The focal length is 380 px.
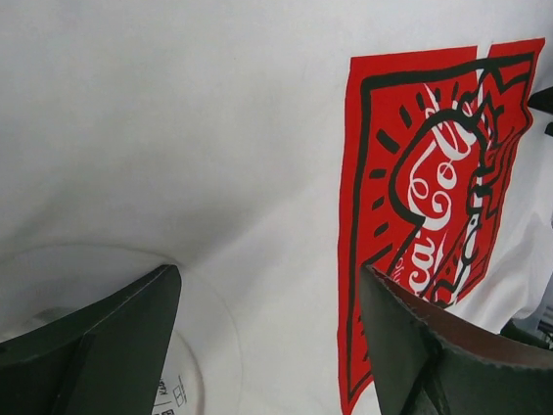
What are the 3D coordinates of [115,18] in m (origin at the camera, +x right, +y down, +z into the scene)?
(-0.046, -0.054, 0.110)

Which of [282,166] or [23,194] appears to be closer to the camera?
[23,194]

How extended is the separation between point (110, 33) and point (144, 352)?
0.306 ft

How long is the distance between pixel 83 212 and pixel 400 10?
17.2cm

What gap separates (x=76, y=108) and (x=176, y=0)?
0.149 feet

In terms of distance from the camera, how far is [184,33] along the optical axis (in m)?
0.124

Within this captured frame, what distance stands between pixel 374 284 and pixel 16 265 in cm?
10.9

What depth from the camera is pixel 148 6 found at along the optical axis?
115mm

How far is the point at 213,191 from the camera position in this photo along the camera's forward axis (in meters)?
0.151

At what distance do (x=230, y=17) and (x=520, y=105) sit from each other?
0.307 meters

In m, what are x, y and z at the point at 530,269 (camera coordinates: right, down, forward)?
(0.379, 0.093, 0.552)

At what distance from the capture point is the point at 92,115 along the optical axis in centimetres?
11.5

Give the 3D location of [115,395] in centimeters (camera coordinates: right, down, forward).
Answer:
(-3.9, 4.6, 9.3)

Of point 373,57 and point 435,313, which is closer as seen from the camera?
point 435,313

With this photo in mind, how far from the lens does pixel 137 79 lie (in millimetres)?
120

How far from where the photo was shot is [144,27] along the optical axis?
4.55 inches

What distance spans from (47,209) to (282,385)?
0.171 metres

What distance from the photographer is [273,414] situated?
0.233m

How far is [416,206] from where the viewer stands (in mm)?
265

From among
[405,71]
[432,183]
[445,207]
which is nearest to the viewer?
[405,71]

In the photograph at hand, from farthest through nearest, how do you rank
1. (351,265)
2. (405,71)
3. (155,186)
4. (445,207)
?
(445,207), (351,265), (405,71), (155,186)

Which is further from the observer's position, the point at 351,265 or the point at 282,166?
the point at 351,265

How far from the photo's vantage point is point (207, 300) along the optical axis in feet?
0.551
